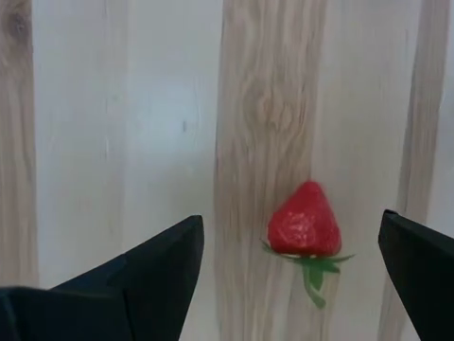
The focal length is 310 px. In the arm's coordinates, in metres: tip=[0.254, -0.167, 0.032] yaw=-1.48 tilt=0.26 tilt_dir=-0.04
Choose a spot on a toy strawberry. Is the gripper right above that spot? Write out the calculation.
Toy strawberry: pixel (303, 235)
Where the gripper would land: (285, 218)
Error right in the image ≈ 0.007 m
Error up in the image ≈ -0.007 m
Image right, in the arm's axes = (cos(yaw), sin(yaw)) = (cos(-1.48), sin(-1.48)) = (0.091, -0.996)
Image up, in the arm's axes = (-sin(yaw), cos(yaw)) = (0.996, 0.091)
Move = error right × image right + error up × image up = 0.007 × (0.091, -0.996) + (-0.007) × (0.996, 0.091) = (-0.006, -0.008) m
New position = tip + move = (0.254, -0.167) + (-0.006, -0.008) = (0.248, -0.175) m
Length of the move = √((-0.006)² + (-0.008)²) = 0.010 m
Lined up (within 0.02 m)? 0.010 < 0.02, so yes
